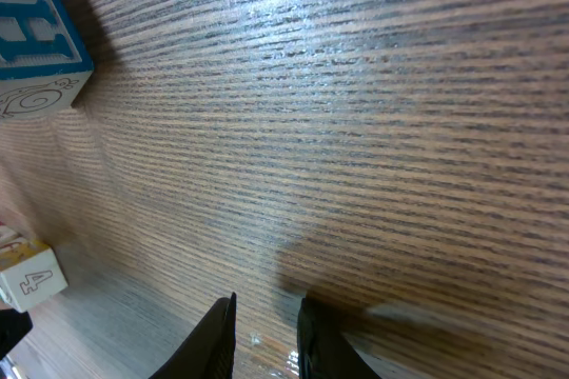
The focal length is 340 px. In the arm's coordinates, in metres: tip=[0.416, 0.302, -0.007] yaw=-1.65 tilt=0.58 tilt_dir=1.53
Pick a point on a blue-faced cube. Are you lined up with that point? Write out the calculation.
Blue-faced cube: pixel (11, 51)
Where the gripper would land: (282, 297)
Error right in the image ≈ -0.076 m
Error up in the image ≈ 0.066 m
Image right, in the arm's axes = (cos(yaw), sin(yaw)) = (cos(-1.65), sin(-1.65)) = (-0.079, -0.997)
Image up, in the arm's axes = (-sin(yaw), cos(yaw)) = (0.997, -0.079)
Move = error right * image right + error up * image up = -0.076 * (-0.079, -0.997) + 0.066 * (0.997, -0.079) = (0.072, 0.071) m
Target = tip + move = (0.416, 0.302) + (0.072, 0.071) = (0.488, 0.373) m
Length of the move = sqrt(0.072^2 + 0.071^2) = 0.101 m
Lined up (within 0.02 m)? 0.101 >= 0.02, so no
